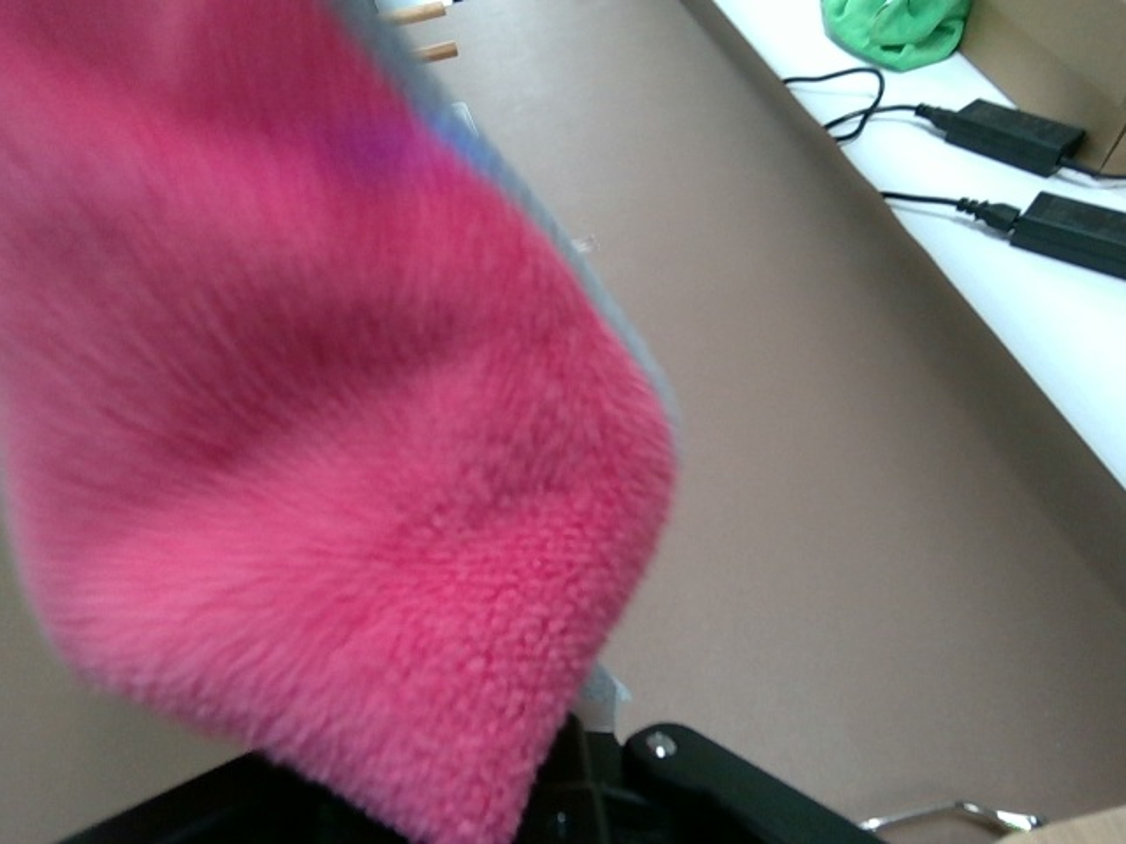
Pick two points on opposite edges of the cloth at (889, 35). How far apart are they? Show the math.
True span ≈ 14.5 cm
Edges: (829, 35), (961, 35)
Span in pixels = 961 - 829 = 132 px
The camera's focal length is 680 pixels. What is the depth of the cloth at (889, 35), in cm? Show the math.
Depth = focal length · true span / span in pixels = 680 · 14.5 / 132 = 74.7 cm
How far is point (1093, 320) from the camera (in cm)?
50.4
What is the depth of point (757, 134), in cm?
71.4
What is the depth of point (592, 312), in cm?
16.4
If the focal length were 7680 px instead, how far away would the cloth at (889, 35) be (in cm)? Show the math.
Depth = focal length · true span / span in pixels = 7680 · 14.5 / 132 = 843.6 cm
